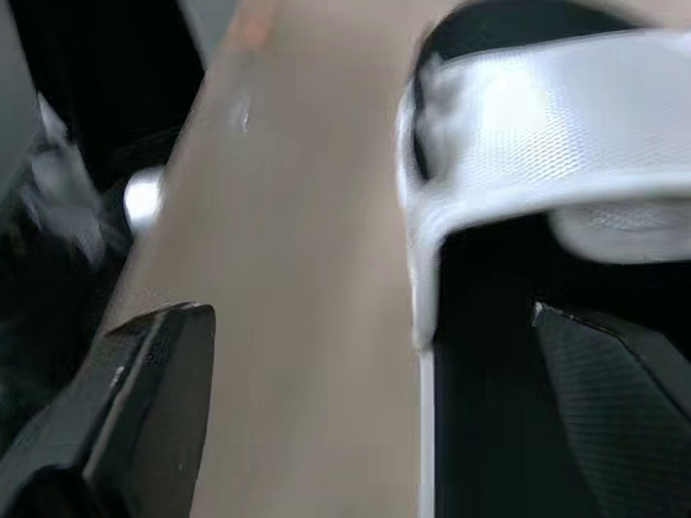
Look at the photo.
<question>What is the depth value of the spot at x=522, y=210?
1. 0.089 meters
2. 0.708 meters
3. 0.178 meters
4. 0.355 meters</question>
<answer>1</answer>
<question>Looking at this photo, what's the depth of the spot at x=573, y=429?
1. 0.188 meters
2. 0.087 meters</question>
<answer>2</answer>
<question>Does the spot at x=270, y=236 lie farther from the camera than the spot at x=349, y=345?
1. No
2. Yes</question>
<answer>2</answer>
